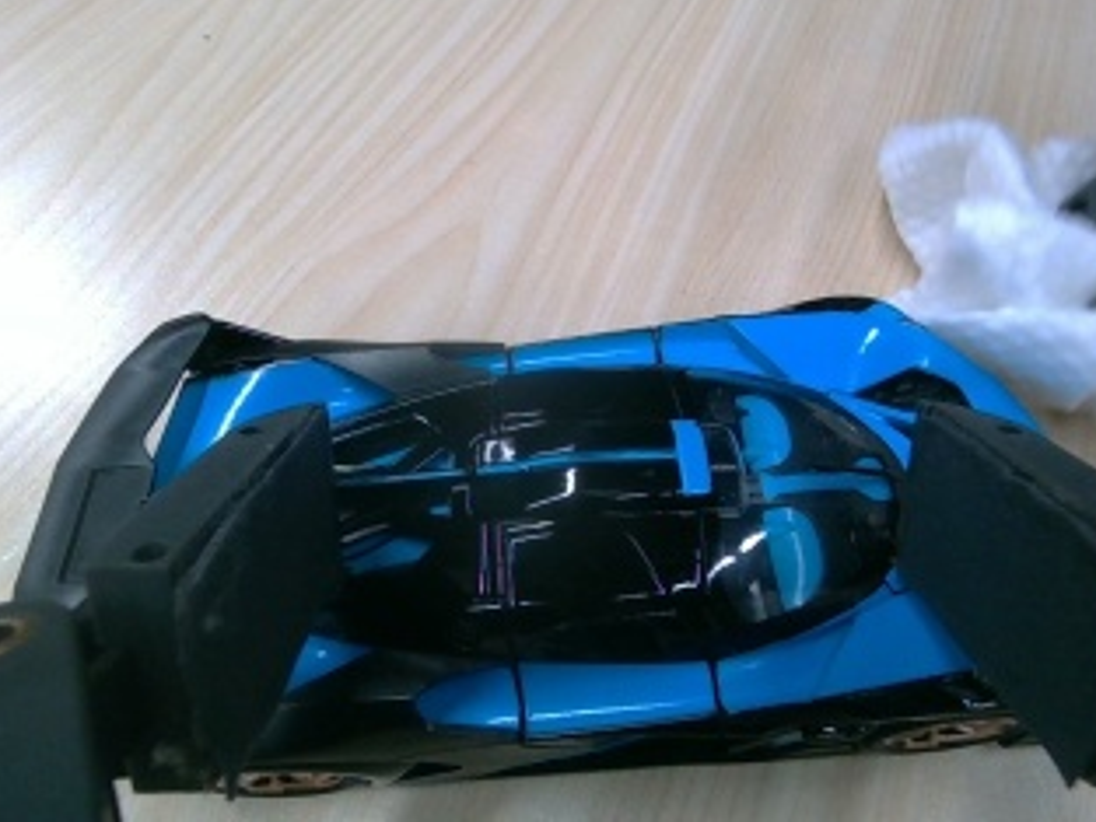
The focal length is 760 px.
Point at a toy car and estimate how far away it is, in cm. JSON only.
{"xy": [625, 603], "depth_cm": 8.8}
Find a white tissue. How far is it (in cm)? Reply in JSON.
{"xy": [1017, 260], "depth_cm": 12.2}
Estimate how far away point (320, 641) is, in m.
0.088
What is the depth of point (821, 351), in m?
0.108
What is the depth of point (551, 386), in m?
0.103
